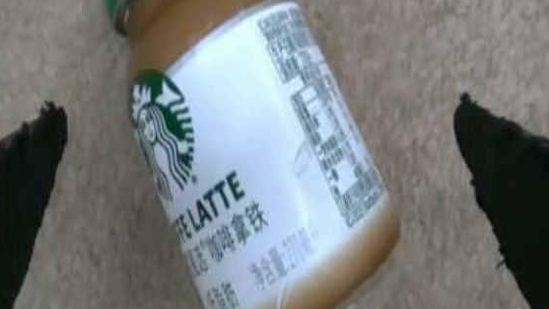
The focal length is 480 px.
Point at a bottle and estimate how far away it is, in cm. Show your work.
Pixel: (281, 209)
Opposite edges: (163, 208), (356, 127)
Size in pixels = √((356 − 163)² + (208 − 127)²) = 209 px
Real size ≈ 4.9 cm
Depth = focal length × real size / size in pixels = 480 × 4.9 / 209 = 11.3 cm
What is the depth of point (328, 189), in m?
0.105
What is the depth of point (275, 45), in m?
0.110
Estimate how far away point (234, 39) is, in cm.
10.8
